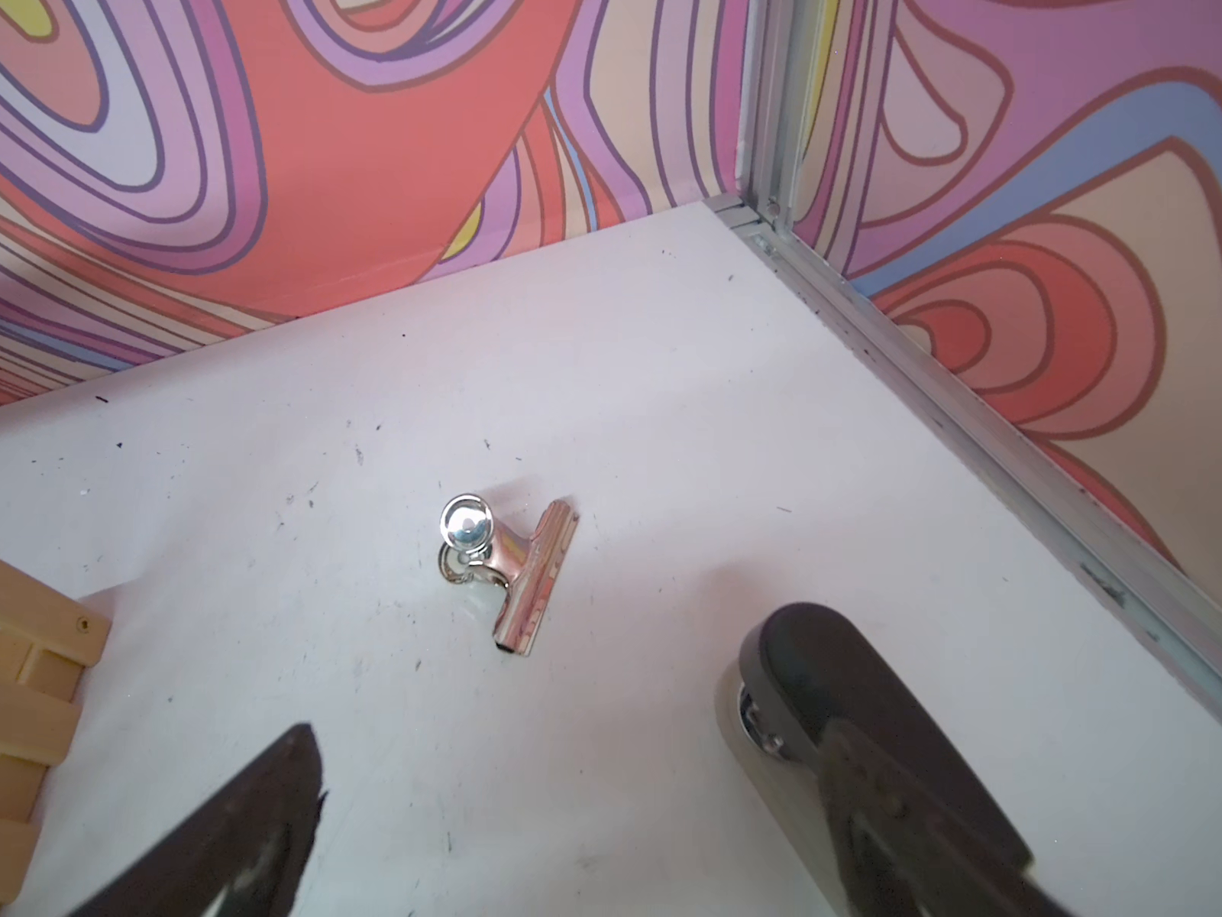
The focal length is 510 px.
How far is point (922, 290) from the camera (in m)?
0.311
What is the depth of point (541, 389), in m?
0.302
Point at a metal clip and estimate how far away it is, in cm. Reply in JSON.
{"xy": [483, 552], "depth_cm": 21.4}
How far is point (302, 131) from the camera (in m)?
0.357
